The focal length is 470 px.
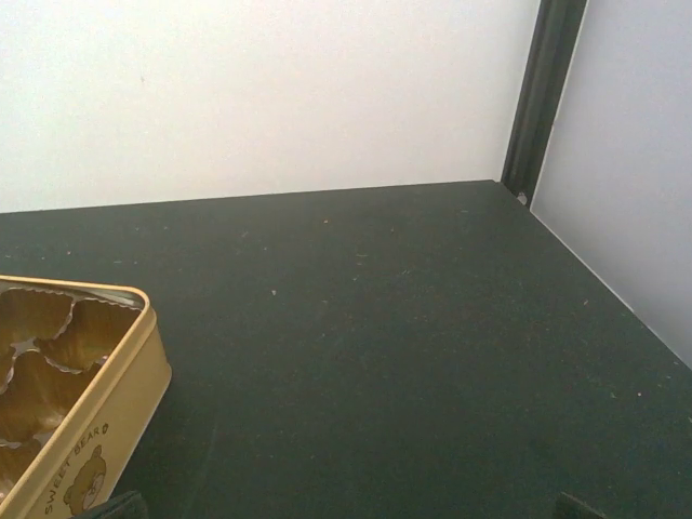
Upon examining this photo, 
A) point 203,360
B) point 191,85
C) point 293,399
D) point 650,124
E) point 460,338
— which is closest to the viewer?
point 293,399

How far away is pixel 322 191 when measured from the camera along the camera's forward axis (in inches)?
19.32

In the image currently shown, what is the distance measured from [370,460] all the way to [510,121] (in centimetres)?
42.2

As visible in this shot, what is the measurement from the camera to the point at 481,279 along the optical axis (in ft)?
1.214

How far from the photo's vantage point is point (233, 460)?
23.3 cm

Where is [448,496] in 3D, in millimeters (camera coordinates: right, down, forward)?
(49, 113, 222)

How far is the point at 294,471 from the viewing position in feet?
0.751

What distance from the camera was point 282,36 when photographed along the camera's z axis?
42.9cm

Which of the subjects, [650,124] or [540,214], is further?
[540,214]

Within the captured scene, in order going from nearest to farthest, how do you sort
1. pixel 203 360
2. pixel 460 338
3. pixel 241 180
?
pixel 203 360, pixel 460 338, pixel 241 180

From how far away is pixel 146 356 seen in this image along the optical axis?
0.234 metres

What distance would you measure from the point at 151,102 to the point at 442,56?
0.287 m

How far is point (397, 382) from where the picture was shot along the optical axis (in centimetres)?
28.0

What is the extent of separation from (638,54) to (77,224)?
0.501 metres

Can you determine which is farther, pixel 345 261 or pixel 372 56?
pixel 372 56

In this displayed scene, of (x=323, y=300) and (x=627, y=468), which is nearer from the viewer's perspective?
(x=627, y=468)

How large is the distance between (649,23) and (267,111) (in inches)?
13.12

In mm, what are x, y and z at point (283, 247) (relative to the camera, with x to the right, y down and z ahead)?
(-53, -10, 398)

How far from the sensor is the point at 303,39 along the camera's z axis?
17.09 inches

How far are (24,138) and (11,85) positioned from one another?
48 mm

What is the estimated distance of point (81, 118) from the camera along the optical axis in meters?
0.433

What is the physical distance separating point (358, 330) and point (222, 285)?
0.362 ft

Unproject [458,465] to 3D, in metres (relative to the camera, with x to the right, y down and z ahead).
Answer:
(0.057, 0.104, 0.236)
